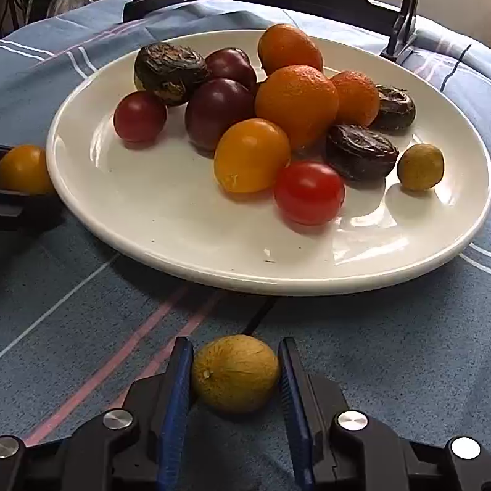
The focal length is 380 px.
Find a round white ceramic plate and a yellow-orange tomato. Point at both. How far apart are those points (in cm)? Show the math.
Round white ceramic plate: at (156, 204), depth ~ 18.4 cm
Yellow-orange tomato: at (252, 151), depth ~ 17.2 cm
Difference in the image plane ~ 5.2 cm
Depth difference = 18.4 - 17.2 = 1.2 cm
Total distance = sqrt(difference in the image plane**2 + depth difference**2) = sqrt(5.2**2 + 1.2**2) = 5.3 cm
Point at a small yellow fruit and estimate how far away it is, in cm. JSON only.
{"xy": [235, 371], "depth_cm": 10.6}
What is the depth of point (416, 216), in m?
0.18
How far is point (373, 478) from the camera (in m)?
0.06
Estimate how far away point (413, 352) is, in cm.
14.0
